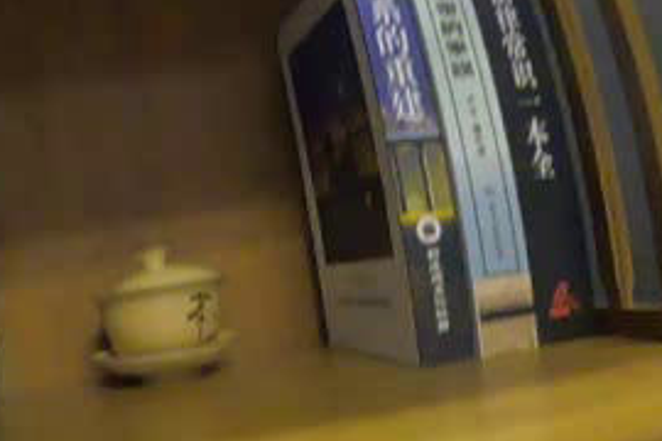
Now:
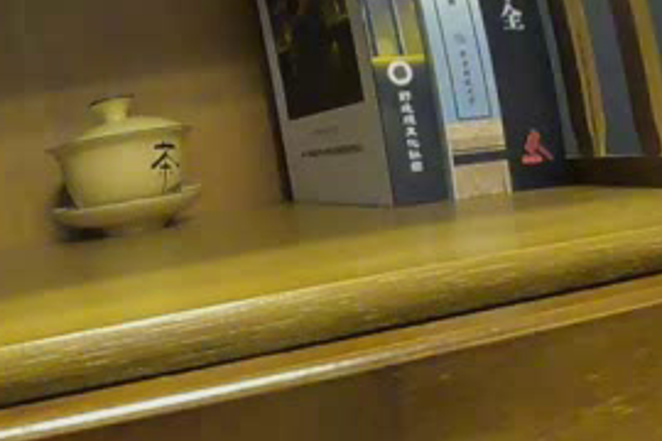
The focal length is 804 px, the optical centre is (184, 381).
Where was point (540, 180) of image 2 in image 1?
[568, 332]
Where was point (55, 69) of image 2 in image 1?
[97, 205]
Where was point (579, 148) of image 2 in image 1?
[607, 296]
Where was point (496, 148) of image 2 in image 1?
[524, 303]
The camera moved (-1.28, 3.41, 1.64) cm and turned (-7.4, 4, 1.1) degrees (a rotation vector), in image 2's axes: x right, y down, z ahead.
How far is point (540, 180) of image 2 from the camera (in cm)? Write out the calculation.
Same point in image 1: (568, 332)
Lens distortion: too large to triangulate
Depth by eye ≈ 38.7 cm
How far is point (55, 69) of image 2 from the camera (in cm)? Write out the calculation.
Same point in image 1: (97, 205)
Lens distortion: too large to triangulate
Depth by eye ≈ 51.6 cm
